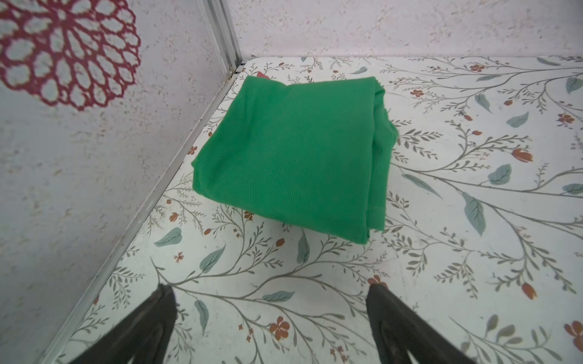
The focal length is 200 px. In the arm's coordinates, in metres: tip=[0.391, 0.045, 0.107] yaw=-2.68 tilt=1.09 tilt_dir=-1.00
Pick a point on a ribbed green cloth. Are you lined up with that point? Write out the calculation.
Ribbed green cloth: pixel (292, 161)
Where the gripper would land if lowered vertically: (296, 314)
Error right in the picture ≈ 0.011 m
Error up in the picture ≈ 0.106 m
Picture right, in the arm's axes = (cos(yaw), sin(yaw)) = (cos(-2.68), sin(-2.68)) = (-0.895, -0.445)
Picture up, in the arm's axes = (-sin(yaw), cos(yaw)) = (0.445, -0.895)
Move = error right × picture right + error up × picture up = 0.011 × (-0.895, -0.445) + 0.106 × (0.445, -0.895) = (0.037, -0.100) m
Goal = tip + move = (0.391, 0.045) + (0.037, -0.100) = (0.428, -0.055) m
Distance to move = √(0.037² + (-0.100)²) = 0.107 m
Lined up (within 0.02 m)? 0.107 ≥ 0.02, so no
